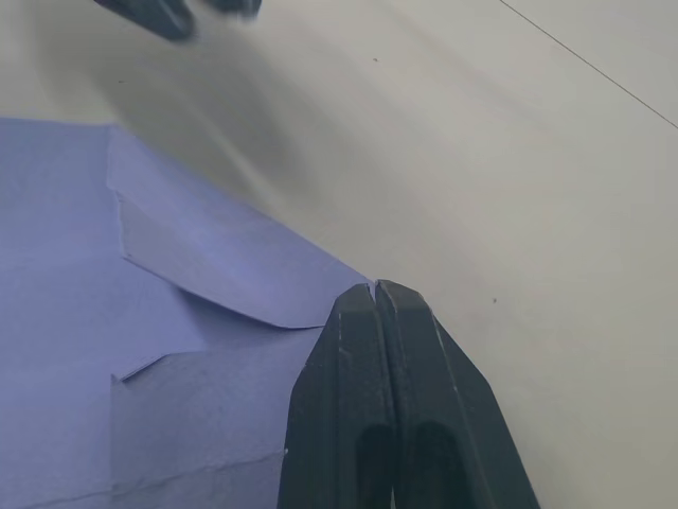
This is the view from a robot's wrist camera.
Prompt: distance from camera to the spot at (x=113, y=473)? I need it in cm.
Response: 7.6 centimeters

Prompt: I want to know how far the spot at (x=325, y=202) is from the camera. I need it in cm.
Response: 14.2 centimeters

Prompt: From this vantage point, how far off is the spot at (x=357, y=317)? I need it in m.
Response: 0.073 meters

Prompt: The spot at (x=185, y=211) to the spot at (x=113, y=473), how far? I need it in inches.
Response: 2.6 inches

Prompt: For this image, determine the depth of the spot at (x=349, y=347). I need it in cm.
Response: 6.7 centimeters

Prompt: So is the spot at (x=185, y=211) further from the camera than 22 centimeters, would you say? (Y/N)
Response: N

